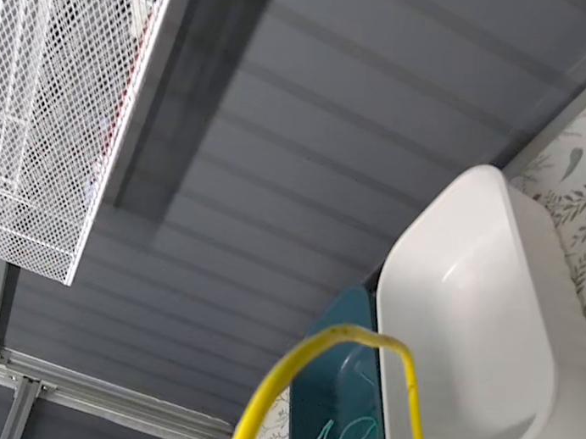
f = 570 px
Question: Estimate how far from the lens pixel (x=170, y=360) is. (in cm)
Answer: 90.7cm

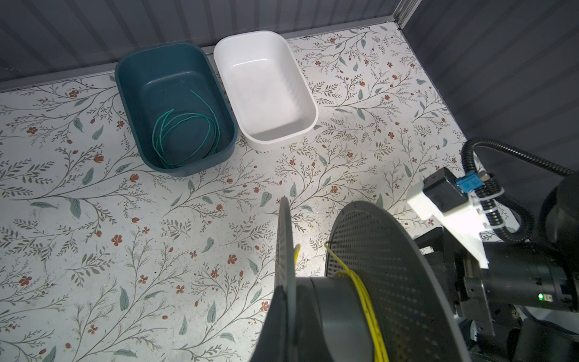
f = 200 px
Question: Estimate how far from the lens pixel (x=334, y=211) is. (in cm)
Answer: 42.9cm

